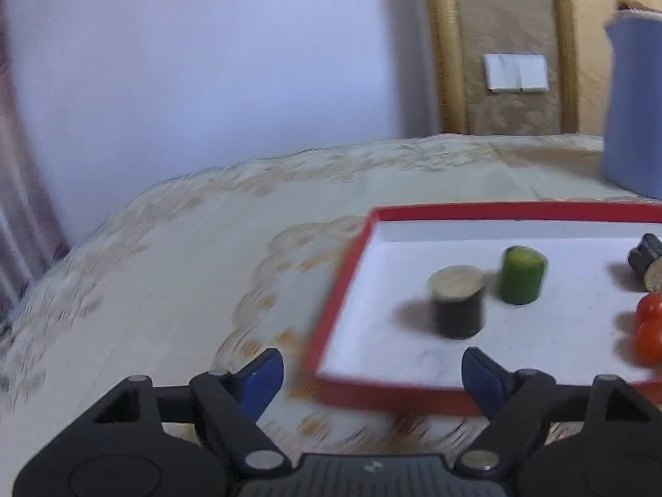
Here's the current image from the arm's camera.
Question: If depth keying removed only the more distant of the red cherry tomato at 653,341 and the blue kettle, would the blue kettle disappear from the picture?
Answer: Yes.

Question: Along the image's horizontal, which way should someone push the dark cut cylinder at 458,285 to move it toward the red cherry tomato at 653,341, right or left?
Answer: Right.

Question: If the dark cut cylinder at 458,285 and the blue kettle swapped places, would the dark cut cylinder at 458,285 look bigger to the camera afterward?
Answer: No.

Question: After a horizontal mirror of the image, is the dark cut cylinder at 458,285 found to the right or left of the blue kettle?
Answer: Right.

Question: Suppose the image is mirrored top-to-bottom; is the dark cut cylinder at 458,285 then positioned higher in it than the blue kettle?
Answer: Yes.

